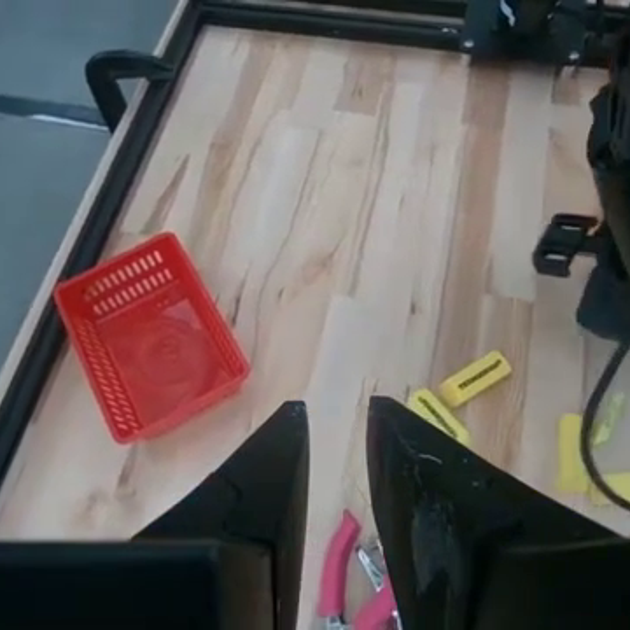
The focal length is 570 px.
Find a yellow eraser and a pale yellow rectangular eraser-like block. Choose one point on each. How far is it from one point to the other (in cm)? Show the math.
Yellow eraser: at (489, 370), depth ≈ 47.5 cm
Pale yellow rectangular eraser-like block: at (571, 469), depth ≈ 43.7 cm
Gap across the image ≈ 9.0 cm
Depth gap = 47.5 - 43.7 = 3.8 cm
Total distance = sqrt(gap across the image^2 + depth gap^2) = sqrt(9.0^2 + 3.8^2) = 9.8 cm
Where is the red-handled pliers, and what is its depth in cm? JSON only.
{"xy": [333, 583], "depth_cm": 41.2}
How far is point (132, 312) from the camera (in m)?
0.528
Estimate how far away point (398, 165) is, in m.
0.578
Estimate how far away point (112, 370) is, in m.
0.500
